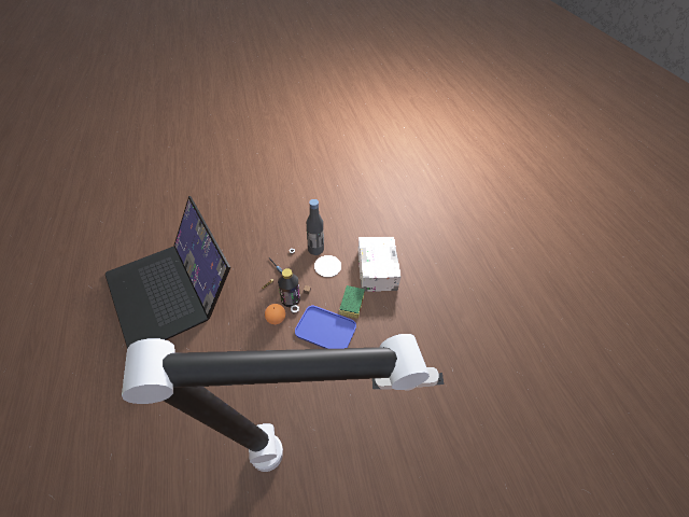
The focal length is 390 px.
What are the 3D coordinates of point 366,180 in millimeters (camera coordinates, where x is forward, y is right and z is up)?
(1698, 96, 340)

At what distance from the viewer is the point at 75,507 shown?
90.9 centimetres

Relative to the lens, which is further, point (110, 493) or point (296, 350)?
point (110, 493)

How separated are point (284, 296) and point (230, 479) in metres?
0.512

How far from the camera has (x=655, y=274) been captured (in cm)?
140.8

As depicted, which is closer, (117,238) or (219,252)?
(219,252)

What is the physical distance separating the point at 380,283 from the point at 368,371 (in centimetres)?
70.7

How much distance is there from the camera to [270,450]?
0.885 metres

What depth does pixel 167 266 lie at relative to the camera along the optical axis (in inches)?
53.16

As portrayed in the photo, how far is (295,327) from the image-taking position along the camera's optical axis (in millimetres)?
1227

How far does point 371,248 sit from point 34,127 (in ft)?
5.838

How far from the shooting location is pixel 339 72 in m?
2.330

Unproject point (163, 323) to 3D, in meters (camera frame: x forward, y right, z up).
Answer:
(1.208, -0.563, -0.202)

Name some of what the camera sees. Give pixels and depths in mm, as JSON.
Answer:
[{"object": "sponge", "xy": [352, 302], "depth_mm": 1254}, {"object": "box", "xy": [378, 264], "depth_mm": 1299}, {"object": "laptop", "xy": [170, 283], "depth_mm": 1305}, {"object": "bottle", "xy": [314, 229], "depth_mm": 1317}]

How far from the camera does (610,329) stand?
1257 millimetres

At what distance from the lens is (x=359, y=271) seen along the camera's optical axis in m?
1.376

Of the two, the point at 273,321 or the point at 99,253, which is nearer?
the point at 273,321

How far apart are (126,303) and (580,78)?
272.0 cm
